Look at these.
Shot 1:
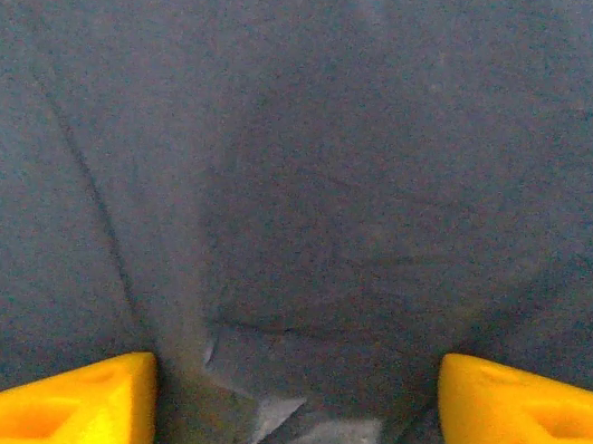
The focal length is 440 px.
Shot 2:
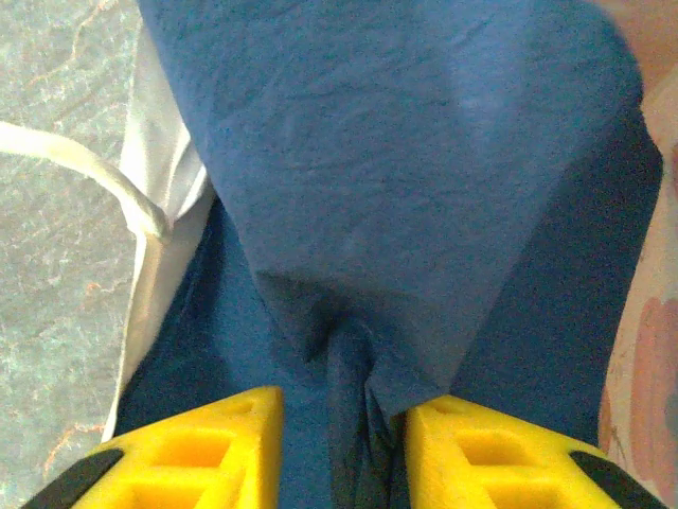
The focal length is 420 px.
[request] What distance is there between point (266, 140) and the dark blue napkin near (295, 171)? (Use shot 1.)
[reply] distance from point (266, 140) to the dark blue napkin near (295, 171) is roughly 0.3 inches
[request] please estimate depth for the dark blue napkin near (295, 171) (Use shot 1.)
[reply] The dark blue napkin near (295, 171) lies at roughly 3.2 inches from the camera.
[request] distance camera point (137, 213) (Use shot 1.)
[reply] Relative to the camera, point (137, 213) sits at a depth of 3.3 inches.
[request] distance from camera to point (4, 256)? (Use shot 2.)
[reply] The depth of point (4, 256) is 19.7 inches.
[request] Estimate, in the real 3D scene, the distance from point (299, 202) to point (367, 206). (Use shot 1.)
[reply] The real-world distance between point (299, 202) and point (367, 206) is approximately 0.5 inches.
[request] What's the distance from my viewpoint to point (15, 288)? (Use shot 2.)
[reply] The z-distance from the camera to point (15, 288) is 19.3 inches.
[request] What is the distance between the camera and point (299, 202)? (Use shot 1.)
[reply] The camera sees point (299, 202) at a depth of 3.2 inches.
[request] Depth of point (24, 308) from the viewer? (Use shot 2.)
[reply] The camera sees point (24, 308) at a depth of 19.1 inches.
